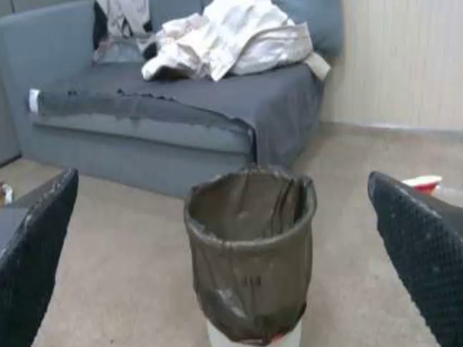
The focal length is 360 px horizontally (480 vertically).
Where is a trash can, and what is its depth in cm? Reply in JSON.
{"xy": [249, 216], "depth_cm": 80.2}
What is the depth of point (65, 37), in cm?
190.5
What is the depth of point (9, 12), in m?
1.867
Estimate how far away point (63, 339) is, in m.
0.863
